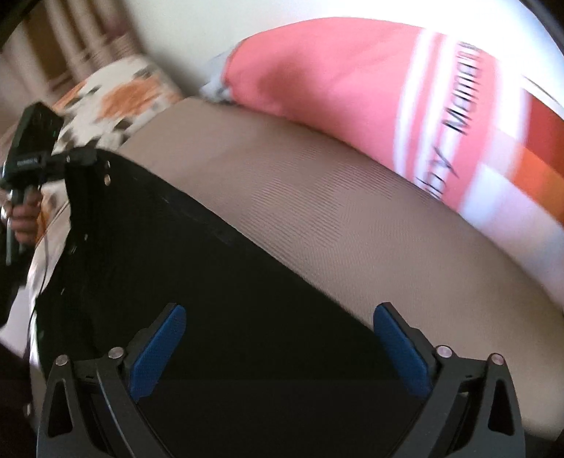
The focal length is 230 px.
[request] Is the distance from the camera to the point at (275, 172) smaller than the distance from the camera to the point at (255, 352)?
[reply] Nope.
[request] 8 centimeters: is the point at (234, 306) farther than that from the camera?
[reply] Yep.
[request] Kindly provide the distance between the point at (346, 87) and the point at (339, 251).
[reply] Roughly 14.7 centimeters.
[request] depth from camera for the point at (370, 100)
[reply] Roughly 15.9 centimeters.
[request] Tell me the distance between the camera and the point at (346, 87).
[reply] Roughly 17.0 centimeters.
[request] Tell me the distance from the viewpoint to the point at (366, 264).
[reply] Roughly 15.6 centimeters.
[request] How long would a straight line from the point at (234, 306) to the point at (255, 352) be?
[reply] Roughly 3.8 centimeters.
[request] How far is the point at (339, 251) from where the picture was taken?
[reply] Roughly 16.5 centimeters.
